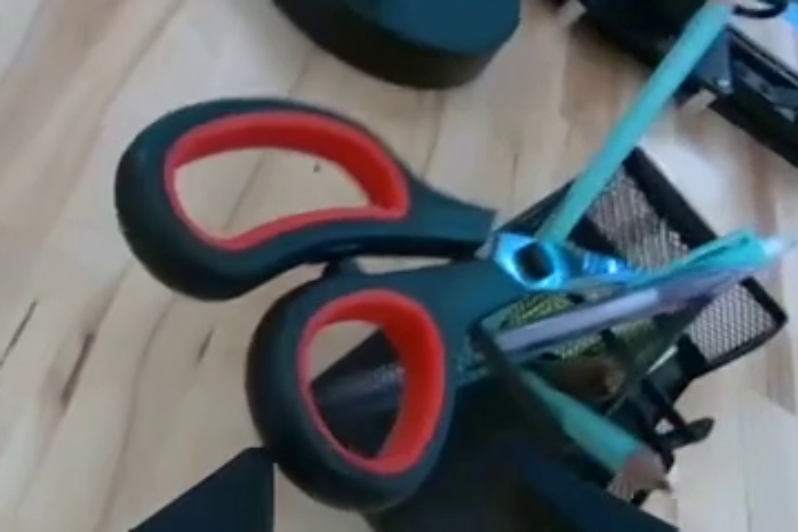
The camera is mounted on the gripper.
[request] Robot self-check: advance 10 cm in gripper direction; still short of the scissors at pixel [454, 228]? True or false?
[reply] false
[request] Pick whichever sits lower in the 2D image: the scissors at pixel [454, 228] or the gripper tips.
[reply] the gripper tips
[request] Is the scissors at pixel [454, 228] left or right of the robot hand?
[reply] right
